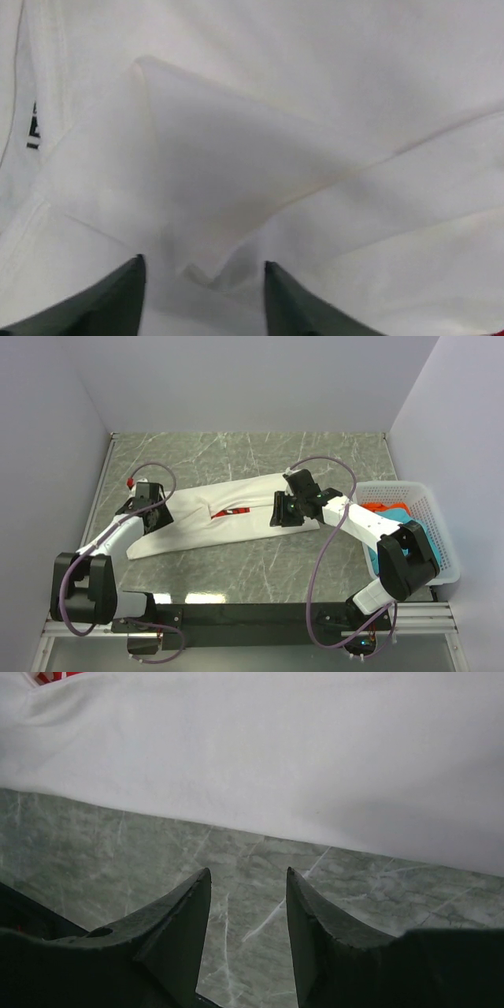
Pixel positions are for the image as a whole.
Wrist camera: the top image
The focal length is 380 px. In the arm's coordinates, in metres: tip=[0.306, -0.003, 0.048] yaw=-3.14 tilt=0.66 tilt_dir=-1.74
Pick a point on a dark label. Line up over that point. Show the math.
Dark label: at (34, 126)
Going straight down, the gripper lands at: (197, 242)
Error right in the picture ≈ -0.071 m
Error up in the picture ≈ 0.053 m
Picture right, in the arm's axes = (cos(yaw), sin(yaw)) = (cos(-3.14), sin(-3.14)) = (-1.000, -0.002)
Picture up, in the arm's axes = (-sin(yaw), cos(yaw)) = (0.002, -1.000)
Move = error right × picture right + error up × picture up = -0.071 × (-1.000, -0.002) + 0.053 × (0.002, -1.000) = (0.071, -0.053) m
Goal = tip + move = (0.306, -0.003) + (0.071, -0.053) = (0.377, -0.056) m
Length of the move = √(0.071² + (-0.053)²) = 0.089 m
Lined up to begin with (within 0.02 m)? 0.089 ≥ 0.02, so no
